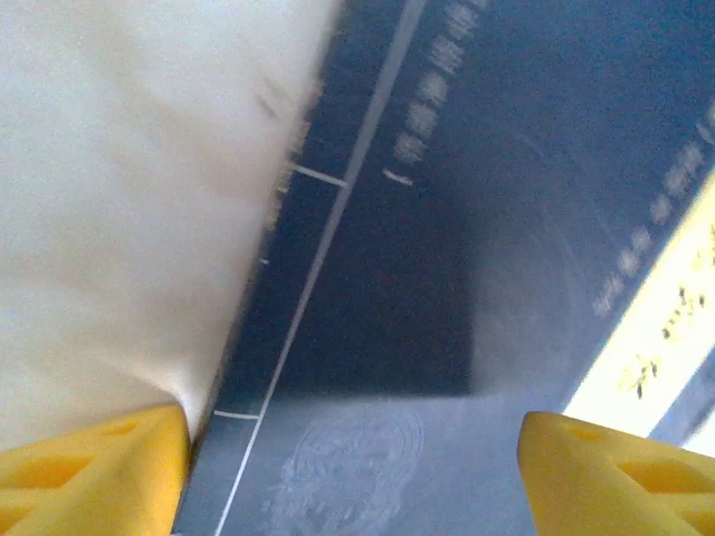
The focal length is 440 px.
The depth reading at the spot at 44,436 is 3 in.
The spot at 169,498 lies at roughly 3 in from the camera.
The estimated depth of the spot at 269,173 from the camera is 3 in.
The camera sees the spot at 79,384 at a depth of 3 in.
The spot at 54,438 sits 3 in from the camera.
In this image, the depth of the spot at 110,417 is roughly 3 in.
